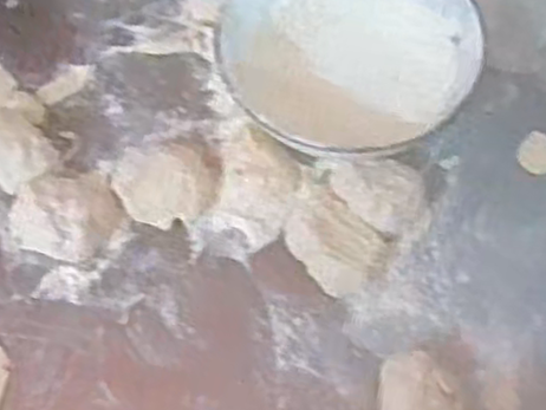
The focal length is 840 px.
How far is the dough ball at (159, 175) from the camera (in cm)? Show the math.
Opposite edges: (110, 181), (219, 181)
Physical size ≈ 7.4 cm
Size in the image = 219 - 110 = 109 px
Depth = focal length * physical size / size in the image = 840 * 7.4 / 109 = 57.0 cm
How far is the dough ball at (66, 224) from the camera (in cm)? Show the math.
Opposite edges: (7, 218), (125, 218)
Physical size ≈ 7.8 cm
Size in the image = 125 - 7 = 118 px
Depth = focal length * physical size / size in the image = 840 * 7.8 / 118 = 55.5 cm
